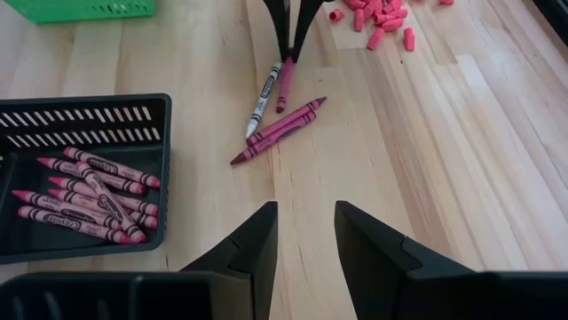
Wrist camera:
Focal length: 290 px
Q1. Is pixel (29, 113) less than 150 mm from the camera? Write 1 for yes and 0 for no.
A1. 0

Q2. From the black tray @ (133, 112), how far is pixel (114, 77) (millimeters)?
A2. Around 91 mm.

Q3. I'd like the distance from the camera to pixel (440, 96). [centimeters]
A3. Close to 30.2 cm.

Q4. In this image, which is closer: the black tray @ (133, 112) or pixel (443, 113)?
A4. The black tray @ (133, 112) is the nearer one.

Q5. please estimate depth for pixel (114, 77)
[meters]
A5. About 0.279 m.

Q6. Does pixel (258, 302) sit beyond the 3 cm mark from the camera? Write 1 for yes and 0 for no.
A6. 1

